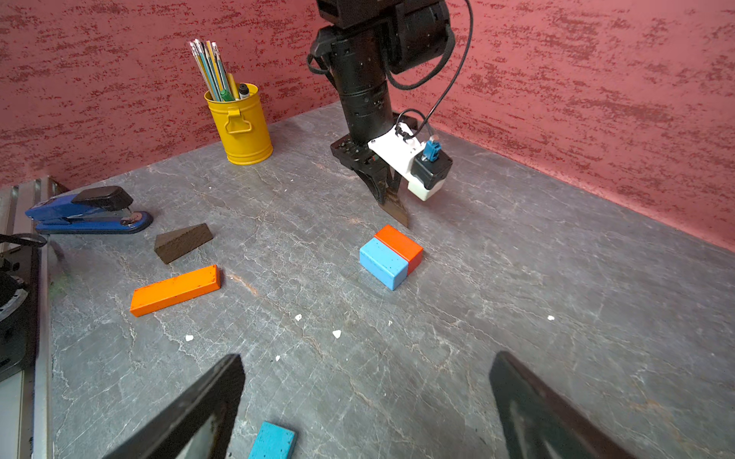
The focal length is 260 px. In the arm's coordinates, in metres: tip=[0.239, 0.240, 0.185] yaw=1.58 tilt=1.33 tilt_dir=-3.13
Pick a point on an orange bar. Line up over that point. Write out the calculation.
Orange bar: pixel (169, 292)
Going straight down, the gripper lands: below the image
Error right in the image ≈ -0.230 m
Error up in the image ≈ 0.138 m
Image right, in the arm's axes = (cos(yaw), sin(yaw)) = (cos(1.58), sin(1.58)) = (-0.009, 1.000)
Image up, in the arm's axes = (-sin(yaw), cos(yaw)) = (-1.000, -0.009)
Move = error right * image right + error up * image up = -0.230 * (-0.009, 1.000) + 0.138 * (-1.000, -0.009) = (-0.136, -0.231) m
Target = tip + move = (0.239, 0.240) + (-0.136, -0.231) = (0.103, 0.009) m
Length of the move = sqrt((-0.136)^2 + (-0.231)^2) = 0.268 m
Lined up to begin with (within 0.02 m)? 0.268 >= 0.02, so no
